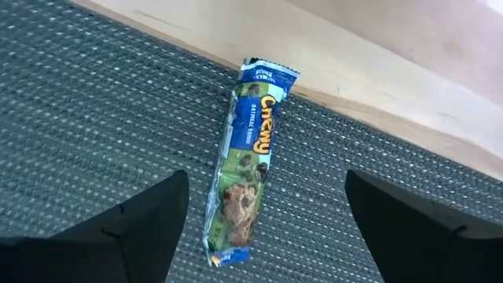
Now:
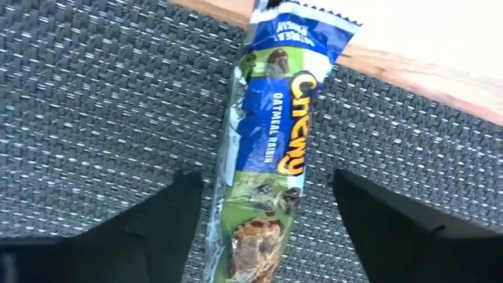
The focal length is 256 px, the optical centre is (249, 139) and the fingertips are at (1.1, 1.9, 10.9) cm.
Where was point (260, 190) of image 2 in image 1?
[243, 162]
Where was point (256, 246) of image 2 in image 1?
[239, 201]
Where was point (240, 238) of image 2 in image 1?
[230, 194]
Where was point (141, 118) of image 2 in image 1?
[174, 119]
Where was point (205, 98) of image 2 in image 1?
[214, 109]
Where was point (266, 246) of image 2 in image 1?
[246, 201]
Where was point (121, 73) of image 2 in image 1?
[166, 92]
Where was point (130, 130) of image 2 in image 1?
[166, 127]
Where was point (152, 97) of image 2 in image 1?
[183, 107]
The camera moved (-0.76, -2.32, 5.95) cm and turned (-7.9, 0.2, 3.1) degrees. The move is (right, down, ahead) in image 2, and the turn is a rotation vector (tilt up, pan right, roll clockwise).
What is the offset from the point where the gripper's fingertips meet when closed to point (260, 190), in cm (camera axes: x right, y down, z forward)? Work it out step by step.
Same point in image 1: (243, 162)
Lens distortion: small
Without the rotation = (243, 162) rotated by (7.9, -0.2, -3.1) degrees = (242, 127)
Disparity in y = 127 - 190 = -63 px
Pixels from centre = 127 - 139 = -12 px
Depth = (focal length * move down - pixels from centre * move ahead) / disparity = (256 * (-2.32) - (-12) * 5.95) / (-63) = (-593.92 - (-71.4)) / (-63) = -522.52 / (-63) = 8.3 cm
Right of the camera = (x - centre x) * depth / focal length = (260 - 249) * 8.3 / 256 = 0.4 cm
Down from the camera = (y - centre y) * depth / focal length = (190 - 139) * 8.3 / 256 = 1.7 cm
From the fingertips = (right, down, depth) - fingertips = (0.4, 1.7, 8.3) - (1.1, 1.9, 10.9) = (-0.7, -0.2, -2.6) cm
Between the fingers? maybe
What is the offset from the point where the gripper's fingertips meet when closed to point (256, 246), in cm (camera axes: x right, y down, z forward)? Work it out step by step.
Same point in image 1: (239, 201)
Lens distortion: small
Without the rotation = (239, 201) rotated by (7.9, -0.2, -3.1) degrees = (241, 165)
Disparity in y = 165 - 246 = -81 px
Pixels from centre = 165 - 139 = 26 px
Depth = (focal length * move down - pixels from centre * move ahead) / disparity = (256 * (-2.32) - 26 * 5.95) / (-81) = (-593.92 - 154.7) / (-81) = -748.62 / (-81) = 9.2 cm
Right of the camera = (x - centre x) * depth / focal length = (256 - 249) * 9.2 / 256 = 0.3 cm
Down from the camera = (y - centre y) * depth / focal length = (246 - 139) * 9.2 / 256 = 3.8 cm
From the fingertips = (right, down, depth) - fingertips = (0.3, 3.8, 9.2) - (1.1, 1.9, 10.9) = (-0.8, 1.9, -1.7) cm
Between the fingers? maybe
